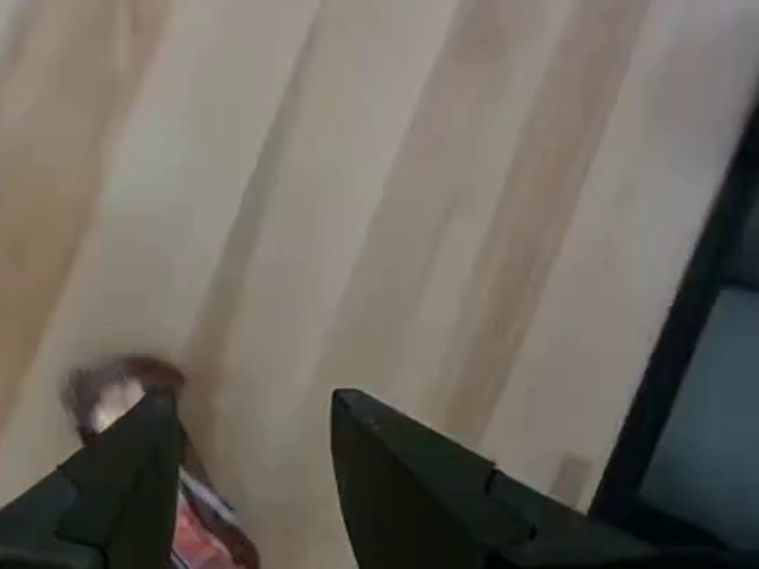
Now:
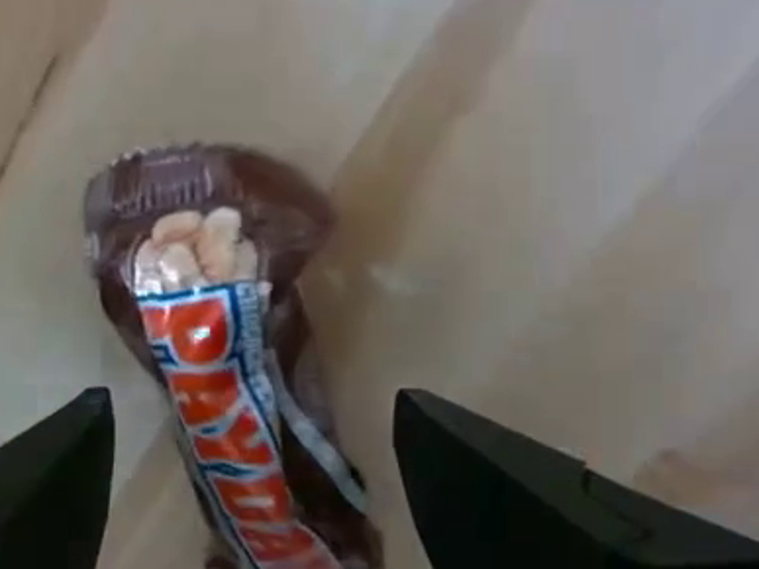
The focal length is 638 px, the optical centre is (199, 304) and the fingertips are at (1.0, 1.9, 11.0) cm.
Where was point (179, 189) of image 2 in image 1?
[109, 377]
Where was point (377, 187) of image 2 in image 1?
[203, 356]
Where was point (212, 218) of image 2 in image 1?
[128, 385]
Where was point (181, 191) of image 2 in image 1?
[110, 378]
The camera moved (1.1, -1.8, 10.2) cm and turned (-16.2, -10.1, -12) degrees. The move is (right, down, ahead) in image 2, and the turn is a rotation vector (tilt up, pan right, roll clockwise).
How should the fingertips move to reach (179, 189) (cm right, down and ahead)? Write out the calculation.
Match in image 1: (109, 377)
Lens distortion: small
Without the rotation = (109, 377) rotated by (16.2, 10.1, 12) degrees = (227, 188)
Disparity in x = 227 - 179 = 48 px
Pixels from centre = 227 - 199 = 28 px
Depth = (focal length × move right - pixels from centre × move ahead) / disparity = (638 × 1.1 - 28 × 10.2) / 48 = (701.8 - 285.6) / 48 = 416.2 / 48 = 8.7 cm
Right of the camera = (x - centre x) × depth / focal length = (179 - 199) × 8.7 / 638 = -0.3 cm
Down from the camera = (y - centre y) × depth / focal length = (189 - 304) × 8.7 / 638 = -1.6 cm
Offset = (right, down, depth) - fingertips = (-0.3, -1.6, 8.7) - (1.0, 1.9, 11.0) = (-1.3, -3.5, -2.3) cm
If I closed now, would that point be between the fingertips? no
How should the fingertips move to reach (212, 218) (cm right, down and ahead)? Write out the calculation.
Match in image 1: (128, 385)
Lens distortion: small, but the parallax is too slight for a reliable depth
Estimated depth ≈ 9.1 cm
Right of the camera = (x - centre x) × depth / focal length = (212 - 199) × 9.1 / 638 = 0.2 cm
Down from the camera = (y - centre y) × depth / focal length = (218 - 304) × 9.1 / 638 = -1.2 cm
Offset = (right, down, depth) - fingertips = (0.2, -1.2, 9.1) - (1.0, 1.9, 11.0) = (-0.8, -3.1, -1.9) cm
If I closed now, would that point be between the fingertips? no
